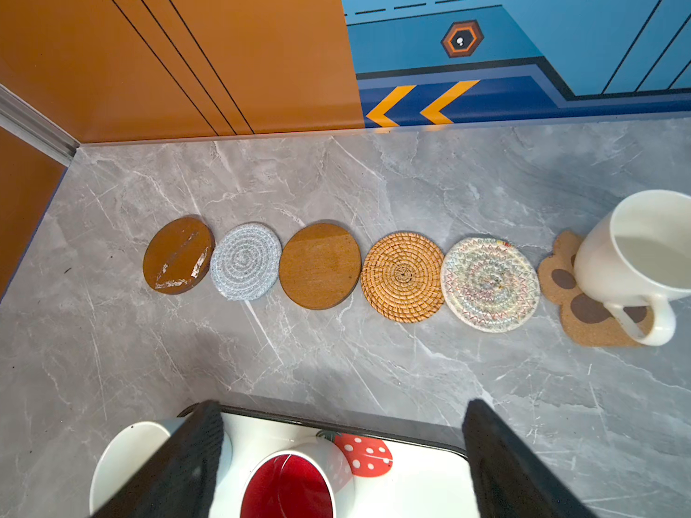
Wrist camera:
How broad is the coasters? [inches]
4.3
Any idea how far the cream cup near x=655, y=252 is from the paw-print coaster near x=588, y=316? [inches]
3.2
